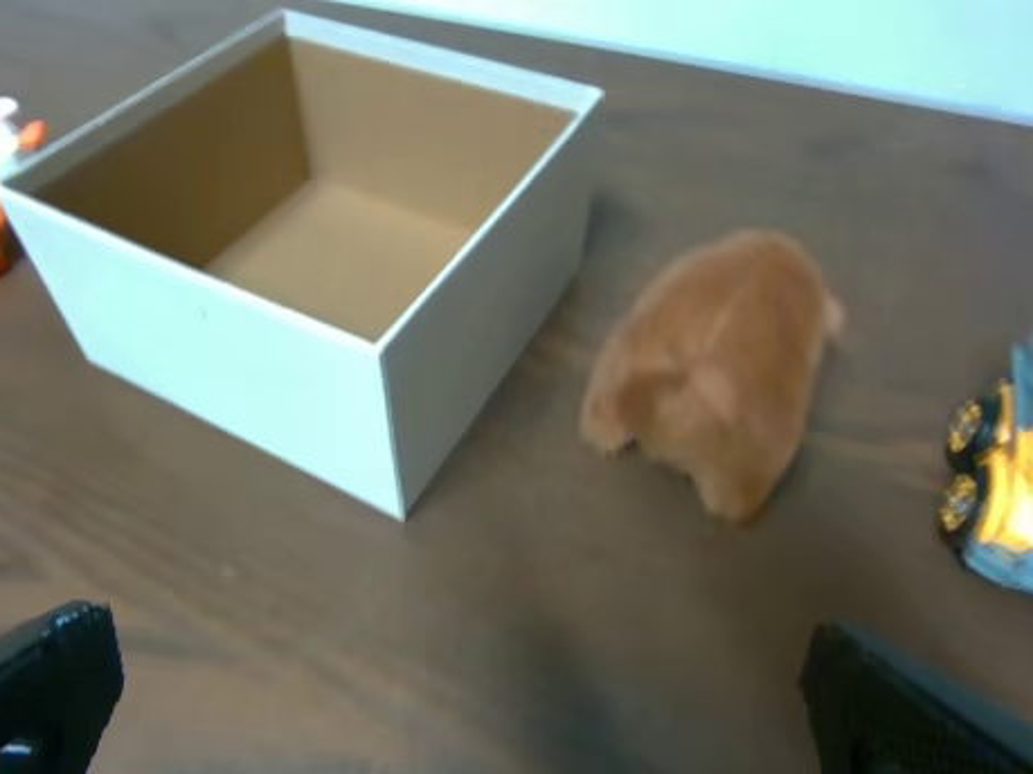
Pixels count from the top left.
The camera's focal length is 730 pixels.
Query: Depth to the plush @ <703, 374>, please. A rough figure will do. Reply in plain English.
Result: Measured from the camera, the plush @ <703, 374> is 0.26 metres away.
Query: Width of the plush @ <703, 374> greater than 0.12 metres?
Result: no
